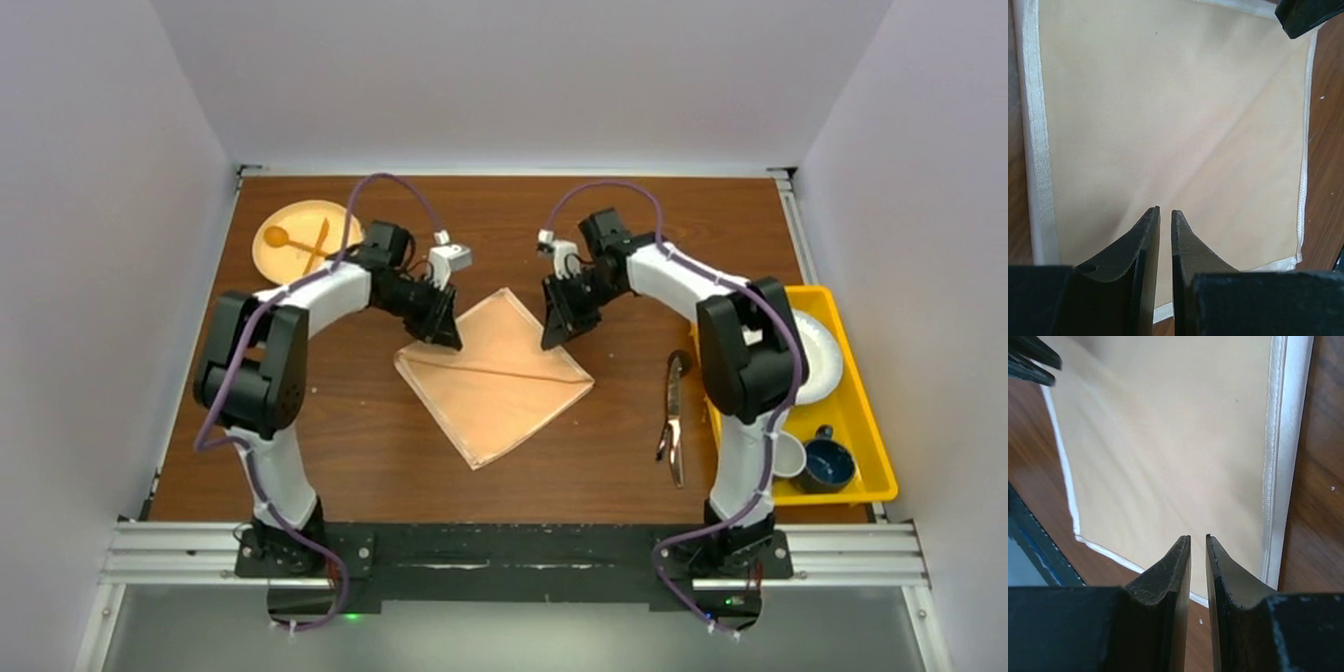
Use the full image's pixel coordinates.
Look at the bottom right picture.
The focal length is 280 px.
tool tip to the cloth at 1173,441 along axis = 3.0 inches.
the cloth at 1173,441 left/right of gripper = Left.
